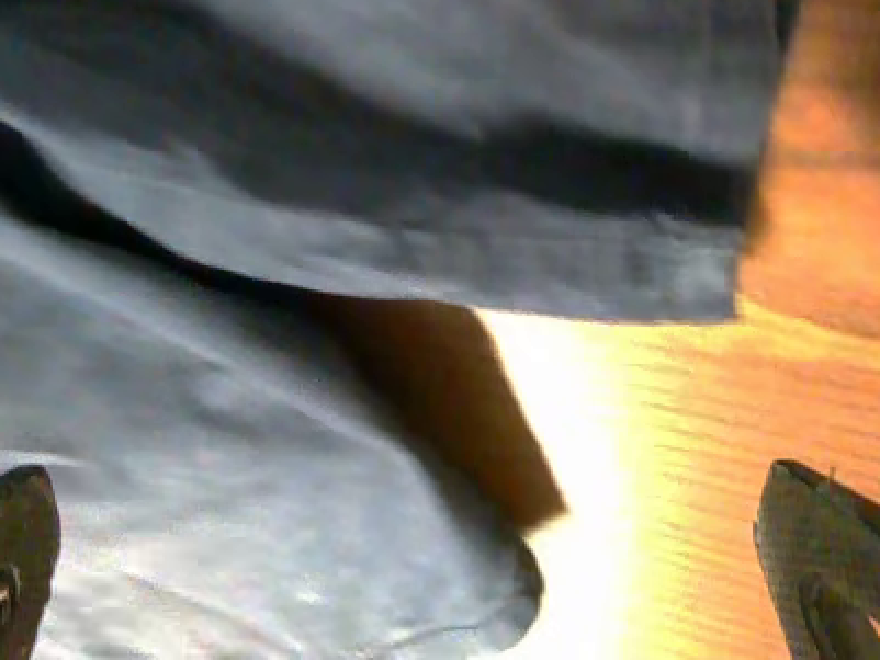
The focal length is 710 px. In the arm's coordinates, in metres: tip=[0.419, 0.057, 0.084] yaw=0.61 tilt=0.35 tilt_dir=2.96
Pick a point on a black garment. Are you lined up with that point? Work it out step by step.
Black garment: at (391, 82)
Spot straight below the gripper: (494, 335)
Gap right in the image ≈ -0.027 m
Gap up in the image ≈ 0.064 m
Image right, in the arm's axes = (cos(yaw), sin(yaw)) = (cos(0.61), sin(0.61)) = (0.820, 0.573)
Image up, in the arm's axes = (-sin(yaw), cos(yaw)) = (-0.573, 0.820)
Move = gap right * image right + gap up * image up = -0.027 * (0.820, 0.573) + 0.064 * (-0.573, 0.820) = (-0.059, 0.037) m
New position = tip + move = (0.419, 0.057) + (-0.059, 0.037) = (0.360, 0.094) m
Distance to move = sqrt((-0.059)^2 + 0.037^2) = 0.070 m
Lined up (within 0.02 m)? 0.070 >= 0.02, so no
